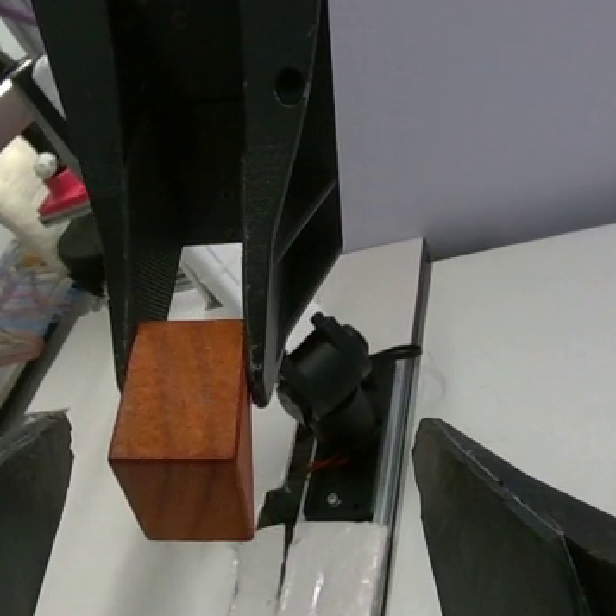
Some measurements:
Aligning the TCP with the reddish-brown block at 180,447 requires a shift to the left.
